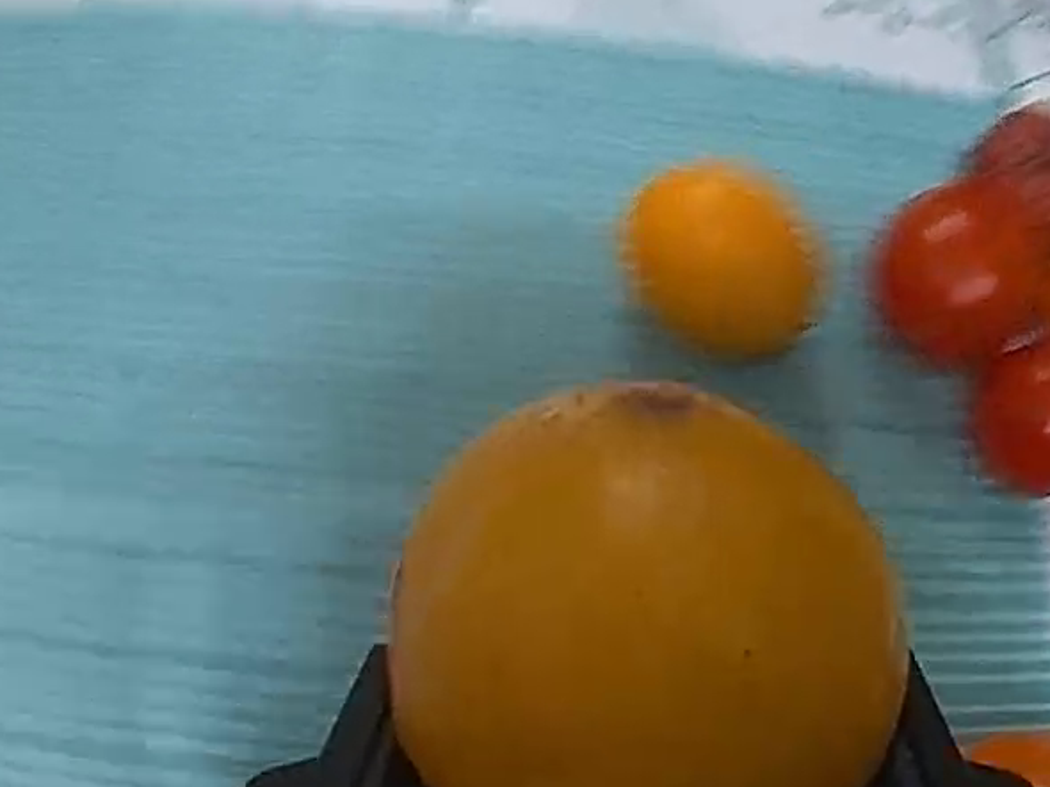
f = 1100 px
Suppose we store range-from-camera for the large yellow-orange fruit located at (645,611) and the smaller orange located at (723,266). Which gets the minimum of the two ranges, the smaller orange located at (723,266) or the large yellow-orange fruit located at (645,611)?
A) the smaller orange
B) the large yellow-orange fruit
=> B)
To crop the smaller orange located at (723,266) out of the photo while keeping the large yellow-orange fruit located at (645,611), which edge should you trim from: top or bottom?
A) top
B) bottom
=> A)
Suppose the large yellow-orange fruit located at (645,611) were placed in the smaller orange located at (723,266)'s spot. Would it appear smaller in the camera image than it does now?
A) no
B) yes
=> B)
